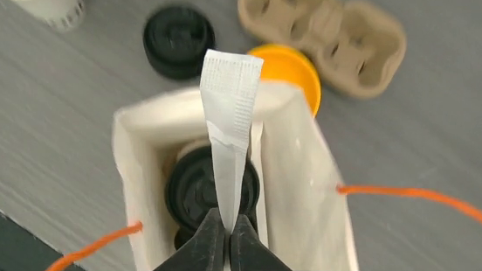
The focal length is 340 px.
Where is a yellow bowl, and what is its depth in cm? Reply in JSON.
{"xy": [286, 65], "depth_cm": 42.1}
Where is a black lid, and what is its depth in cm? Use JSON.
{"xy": [177, 31], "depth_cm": 41.4}
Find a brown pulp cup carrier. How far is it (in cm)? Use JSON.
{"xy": [354, 41], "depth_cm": 45.8}
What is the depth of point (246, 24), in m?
0.41
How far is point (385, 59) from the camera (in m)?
0.43
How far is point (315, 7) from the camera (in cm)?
43.1
